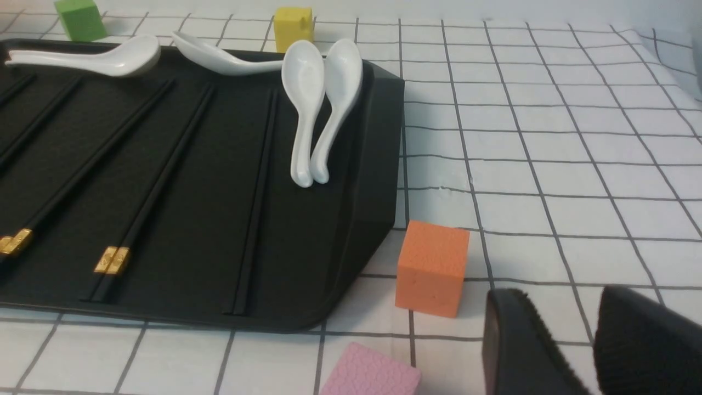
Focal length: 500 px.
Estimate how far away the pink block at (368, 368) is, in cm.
22.9
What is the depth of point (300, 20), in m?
0.52
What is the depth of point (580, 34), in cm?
60.3
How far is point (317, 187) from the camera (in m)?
0.38
